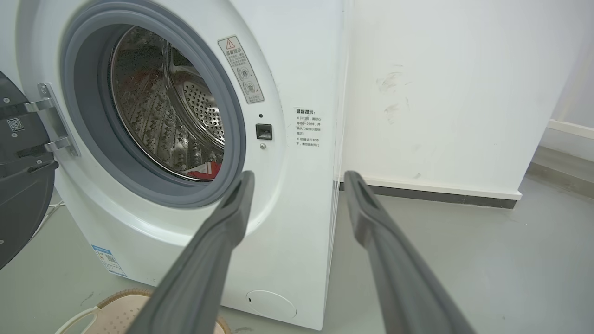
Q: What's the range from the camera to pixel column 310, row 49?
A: about 0.235 m
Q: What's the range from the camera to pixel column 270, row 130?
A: about 0.306 m
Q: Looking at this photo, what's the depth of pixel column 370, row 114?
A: about 0.831 m
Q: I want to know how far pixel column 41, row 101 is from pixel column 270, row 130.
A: about 0.414 m
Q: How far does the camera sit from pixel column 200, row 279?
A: about 0.061 m
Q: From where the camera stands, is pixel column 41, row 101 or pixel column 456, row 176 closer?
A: pixel column 41, row 101
